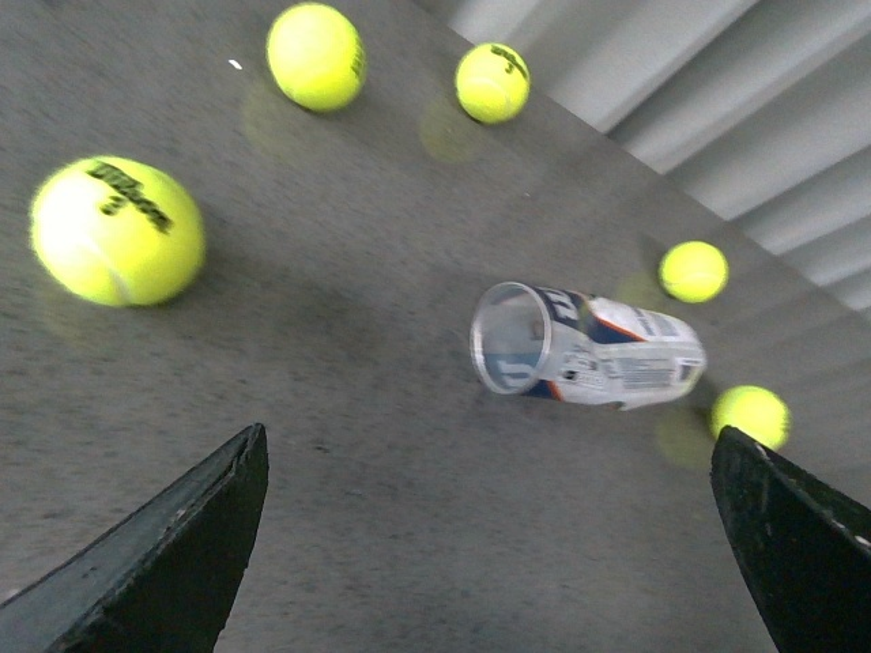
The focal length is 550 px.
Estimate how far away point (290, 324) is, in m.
0.32
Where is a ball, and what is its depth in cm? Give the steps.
Pixel: (116, 227)
Endpoints: (118, 158), (118, 305)
Apparent size = 305 - 158 = 147 px
Real size ≈ 6.4 cm
Depth = focal length × real size / apparent size = 550 × 6.4 / 147 = 23.9 cm
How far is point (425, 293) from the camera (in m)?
0.39
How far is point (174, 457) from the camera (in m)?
0.26
